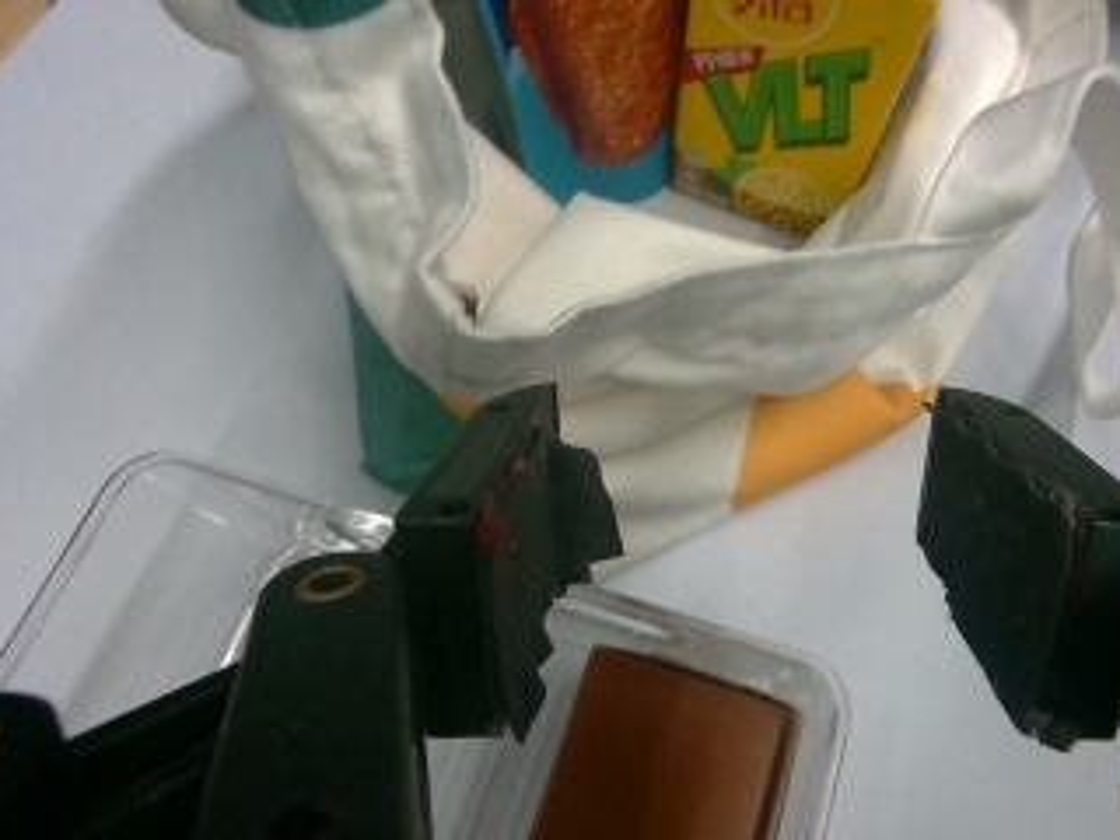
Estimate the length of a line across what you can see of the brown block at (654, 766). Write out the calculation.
True size ≈ 4.4 cm
Endpoints: (563, 740), (772, 800)
Apparent size = √((772 − 563)² + (800 − 740)²) = 217 px
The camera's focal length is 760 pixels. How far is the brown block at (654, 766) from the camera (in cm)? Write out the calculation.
Depth = focal length × true size ÷ apparent size = 760 × 4.4 ÷ 217 = 15.4 cm
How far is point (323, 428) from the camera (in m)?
0.24
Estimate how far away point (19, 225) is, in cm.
25.9
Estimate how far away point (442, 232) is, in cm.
13.8
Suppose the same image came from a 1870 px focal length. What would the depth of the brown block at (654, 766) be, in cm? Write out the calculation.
Depth = focal length × true size ÷ apparent size = 1870 × 4.4 ÷ 217 = 37.9 cm
